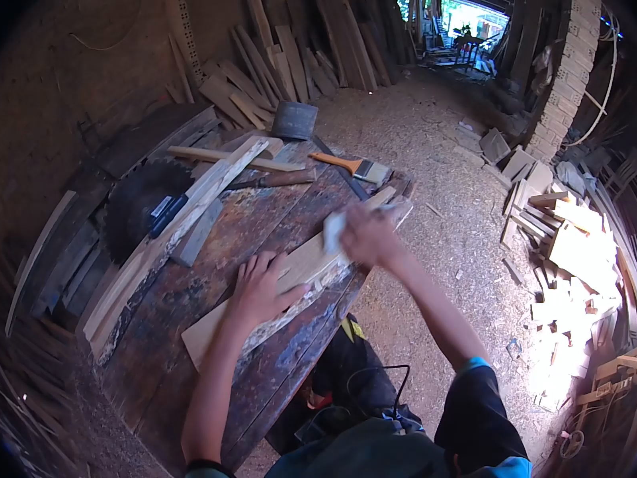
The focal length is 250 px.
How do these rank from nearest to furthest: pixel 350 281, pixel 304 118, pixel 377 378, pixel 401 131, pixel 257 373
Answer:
pixel 257 373
pixel 350 281
pixel 377 378
pixel 304 118
pixel 401 131

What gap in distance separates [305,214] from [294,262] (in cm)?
12.9

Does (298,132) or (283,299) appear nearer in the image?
(283,299)

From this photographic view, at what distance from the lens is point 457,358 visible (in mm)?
267

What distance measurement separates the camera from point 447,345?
0.283 m

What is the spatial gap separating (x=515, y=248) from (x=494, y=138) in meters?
1.069

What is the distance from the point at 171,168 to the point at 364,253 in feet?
1.519

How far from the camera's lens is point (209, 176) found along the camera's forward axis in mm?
454

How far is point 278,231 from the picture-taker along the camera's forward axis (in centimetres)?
46.7

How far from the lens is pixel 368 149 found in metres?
1.751

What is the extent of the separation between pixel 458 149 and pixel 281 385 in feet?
7.128

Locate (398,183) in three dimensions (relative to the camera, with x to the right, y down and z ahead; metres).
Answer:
(0.182, -0.128, 0.528)

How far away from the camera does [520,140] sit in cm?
133.1

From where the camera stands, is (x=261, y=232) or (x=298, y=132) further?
(x=298, y=132)

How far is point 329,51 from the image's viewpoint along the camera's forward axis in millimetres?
2123

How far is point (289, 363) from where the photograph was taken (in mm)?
334

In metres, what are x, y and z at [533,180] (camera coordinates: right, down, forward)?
(1.629, -0.463, 1.280)

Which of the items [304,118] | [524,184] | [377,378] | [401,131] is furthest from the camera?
[401,131]

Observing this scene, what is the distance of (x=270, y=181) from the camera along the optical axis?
0.521 m

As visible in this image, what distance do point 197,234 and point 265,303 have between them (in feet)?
0.707

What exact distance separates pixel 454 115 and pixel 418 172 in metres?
1.293

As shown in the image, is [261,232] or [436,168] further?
[436,168]

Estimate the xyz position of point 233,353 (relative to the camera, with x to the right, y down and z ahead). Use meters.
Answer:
(-0.116, 0.153, 0.291)
